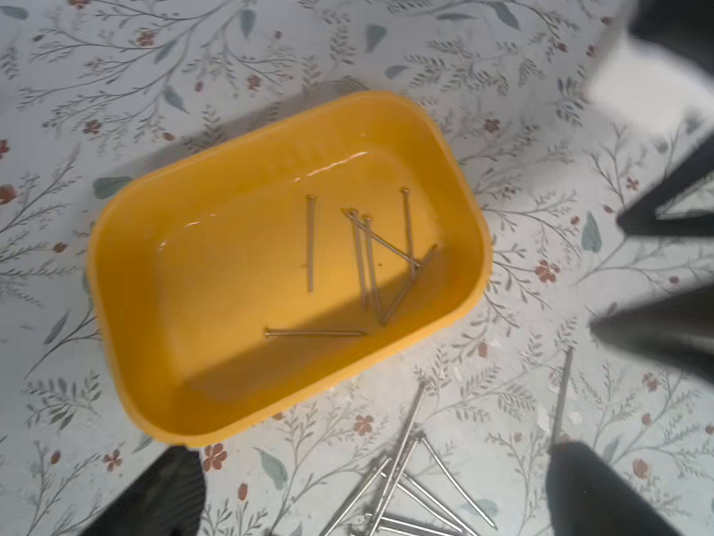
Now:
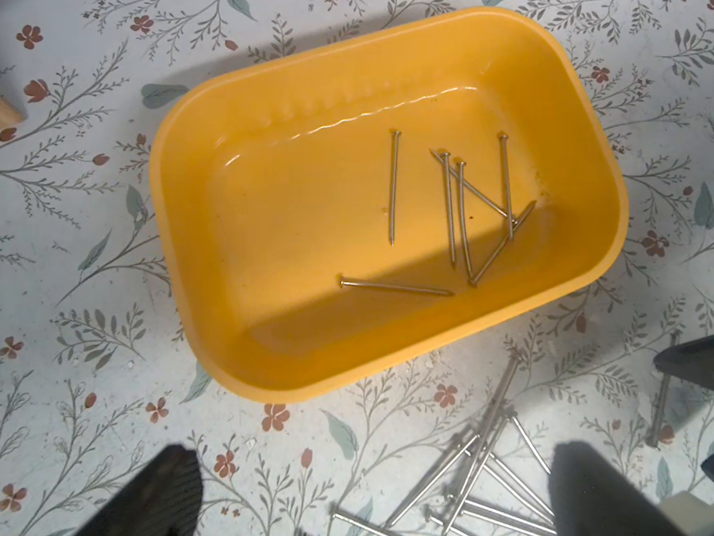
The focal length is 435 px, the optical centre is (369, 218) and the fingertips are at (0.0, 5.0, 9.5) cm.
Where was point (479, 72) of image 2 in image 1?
[378, 138]
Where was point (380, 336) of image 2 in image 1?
[300, 375]
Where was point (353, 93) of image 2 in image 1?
[272, 168]
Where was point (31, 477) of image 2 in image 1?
[6, 529]
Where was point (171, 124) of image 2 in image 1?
[107, 217]
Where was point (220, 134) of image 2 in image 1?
[154, 218]
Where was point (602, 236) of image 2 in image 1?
[476, 270]
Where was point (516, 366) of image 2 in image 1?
[425, 392]
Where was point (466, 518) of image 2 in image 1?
[384, 533]
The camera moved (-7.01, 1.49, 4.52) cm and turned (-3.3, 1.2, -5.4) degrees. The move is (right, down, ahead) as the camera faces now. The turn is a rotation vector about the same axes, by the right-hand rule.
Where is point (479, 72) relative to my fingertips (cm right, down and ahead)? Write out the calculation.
Same point in image 1: (378, 138)
Lens distortion: small
Without the rotation = (378, 138) rotated by (3.3, -1.2, 5.4) degrees = (378, 113)
Parallax in x = 378 - 479 = -101 px
Pixels from centre = 378 - 369 = 9 px
Depth = (focal length * move right - pixels from centre * move ahead) / parallax = (435 * (-7.01) - 9 * 4.52) / (-101) = (-3049.35 - 40.68) / (-101) = -3090.03 / (-101) = 30.6 cm
Right of the camera ~ 7.7 cm
Down from the camera ~ -9.6 cm
From the fingertips = (right, down, depth) - fingertips = (7.7, -9.6, 30.6) - (0.0, 5.0, 9.5) = (7.7, -14.6, 21.1) cm
Would closing now pinch that exact spot? no
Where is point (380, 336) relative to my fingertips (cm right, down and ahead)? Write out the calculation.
Same point in image 1: (300, 375)
Lens distortion: small
Without the rotation = (300, 375) rotated by (3.3, -1.2, 5.4) degrees = (279, 340)
Parallax in x = 279 - 380 = -101 px
Pixels from centre = 279 - 369 = -90 px
Depth = (focal length * move right - pixels from centre * move ahead) / parallax = (435 * (-7.01) - (-90) * 4.52) / (-101) = (-3049.35 - (-406.8)) / (-101) = -2642.55 / (-101) = 26.2 cm
Right of the camera ~ 0.7 cm
Down from the camera ~ 6.6 cm
From the fingertips = (right, down, depth) - fingertips = (0.7, 6.6, 26.2) - (0.0, 5.0, 9.5) = (0.7, 1.6, 16.7) cm
Would closing now pinch that exact spot? no
